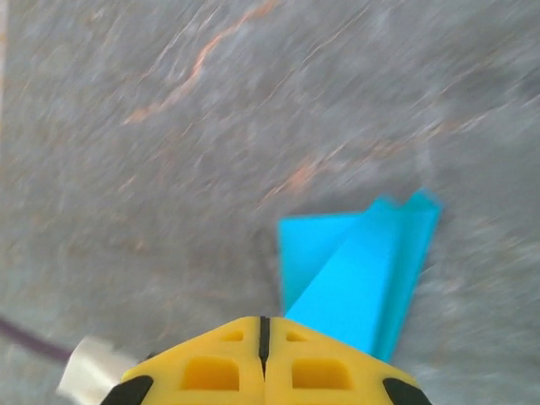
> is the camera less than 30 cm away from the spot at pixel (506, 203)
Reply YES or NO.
YES
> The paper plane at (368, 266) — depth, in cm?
about 15.6 cm
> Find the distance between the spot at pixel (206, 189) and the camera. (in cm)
about 23.6 cm
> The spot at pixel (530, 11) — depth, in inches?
about 5.0 in
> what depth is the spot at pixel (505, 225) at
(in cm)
about 13.2 cm
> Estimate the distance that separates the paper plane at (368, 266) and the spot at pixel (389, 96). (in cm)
about 7.4 cm
